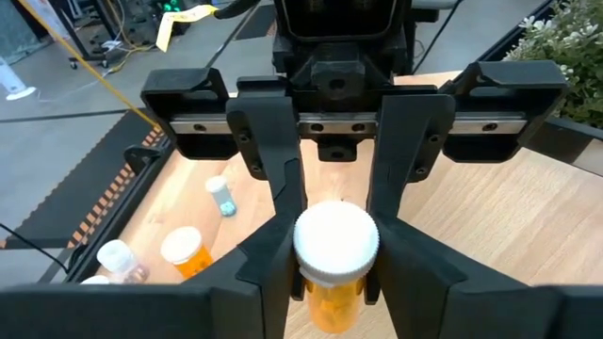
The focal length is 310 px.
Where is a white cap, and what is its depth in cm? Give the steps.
Location: (335, 234)
Edges: (326, 200), (346, 282)
Size in the image = √((346 − 326)² + (282 − 200)²) = 84 px
Real size ≈ 2.6 cm
Depth = focal length × real size / size in the image = 310 × 2.6 / 84 = 9.6 cm
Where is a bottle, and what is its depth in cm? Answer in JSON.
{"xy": [116, 257], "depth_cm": 35.7}
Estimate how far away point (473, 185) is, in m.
0.237
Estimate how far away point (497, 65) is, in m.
0.123
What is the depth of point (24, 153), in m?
2.535
